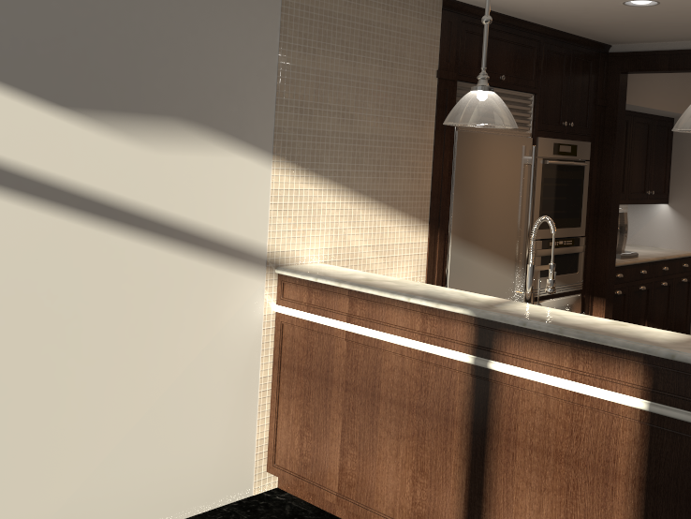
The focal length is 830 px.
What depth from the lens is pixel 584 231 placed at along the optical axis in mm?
6245

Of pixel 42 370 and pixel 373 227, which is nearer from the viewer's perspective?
pixel 42 370

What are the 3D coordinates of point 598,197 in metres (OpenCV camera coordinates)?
(1.94, -0.48, 6.36)

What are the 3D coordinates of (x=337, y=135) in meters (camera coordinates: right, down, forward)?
(-0.04, -0.63, 4.19)

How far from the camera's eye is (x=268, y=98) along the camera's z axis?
3814 millimetres

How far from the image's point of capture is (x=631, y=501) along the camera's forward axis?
2.89m

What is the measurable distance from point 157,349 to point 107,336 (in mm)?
263

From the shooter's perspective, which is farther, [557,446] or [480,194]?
[480,194]

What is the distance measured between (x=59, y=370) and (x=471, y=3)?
311cm

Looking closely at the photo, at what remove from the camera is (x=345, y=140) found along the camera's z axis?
4.23 m

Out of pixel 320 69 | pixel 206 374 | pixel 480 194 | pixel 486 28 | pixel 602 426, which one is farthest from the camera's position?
pixel 480 194

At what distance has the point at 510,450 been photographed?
3199 millimetres

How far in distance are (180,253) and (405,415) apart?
1172 millimetres

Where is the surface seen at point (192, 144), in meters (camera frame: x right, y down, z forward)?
(-0.66, -0.50, 3.54)

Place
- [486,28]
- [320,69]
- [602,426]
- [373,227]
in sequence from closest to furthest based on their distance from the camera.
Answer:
[602,426] → [486,28] → [320,69] → [373,227]

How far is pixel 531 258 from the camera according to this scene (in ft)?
11.7

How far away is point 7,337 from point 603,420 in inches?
84.4

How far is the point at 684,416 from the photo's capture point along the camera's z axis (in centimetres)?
272

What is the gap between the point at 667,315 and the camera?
24.8ft

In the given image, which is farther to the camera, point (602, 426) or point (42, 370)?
point (42, 370)

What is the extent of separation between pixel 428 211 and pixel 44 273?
2.37m

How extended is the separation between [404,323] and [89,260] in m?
1.31

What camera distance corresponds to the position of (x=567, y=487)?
305 centimetres
